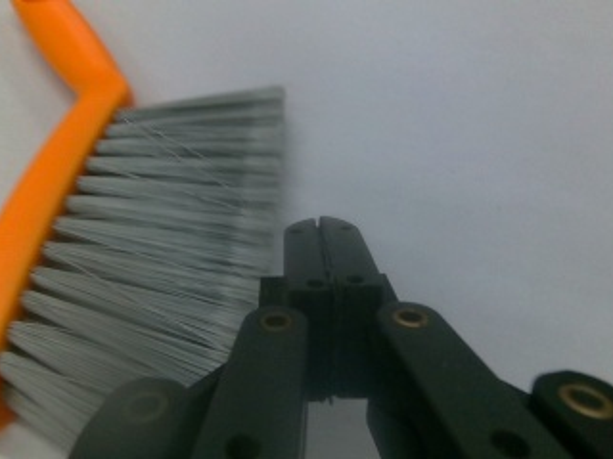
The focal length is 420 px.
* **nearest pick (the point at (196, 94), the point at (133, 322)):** the point at (133, 322)
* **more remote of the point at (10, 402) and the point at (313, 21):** the point at (313, 21)
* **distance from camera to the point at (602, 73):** 8.6 inches
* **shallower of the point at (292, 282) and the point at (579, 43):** the point at (292, 282)
